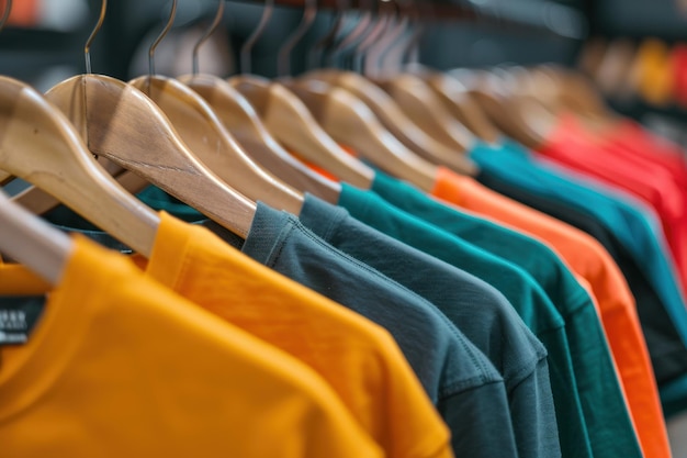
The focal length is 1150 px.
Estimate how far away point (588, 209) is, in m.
0.933
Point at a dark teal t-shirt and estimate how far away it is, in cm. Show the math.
Location: (491, 241)
Opposite edges: (376, 177), (592, 302)
Span in the image = sqrt((592 - 376)^2 + (302 - 177)^2) = 250 px
Real span ≈ 17.1 cm
Distance = focal length * real span / span in the image = 1150 * 17.1 / 250 = 78.7 cm
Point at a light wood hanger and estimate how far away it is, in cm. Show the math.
Location: (394, 120)
Opposite edges: (311, 71), (475, 172)
Span in the image = sqrt((475 - 311)^2 + (172 - 71)^2) = 193 px
Real span ≈ 17.0 cm
Distance = focal length * real span / span in the image = 1150 * 17.0 / 193 = 101.3 cm
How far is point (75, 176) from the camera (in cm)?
66.5
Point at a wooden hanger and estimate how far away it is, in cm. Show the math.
Location: (147, 145)
Opposite edges: (64, 81), (248, 224)
Span in the image = sqrt((248 - 64)^2 + (224 - 81)^2) = 233 px
Real span ≈ 14.6 cm
Distance = focal length * real span / span in the image = 1150 * 14.6 / 233 = 72.1 cm
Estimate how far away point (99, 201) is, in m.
0.661
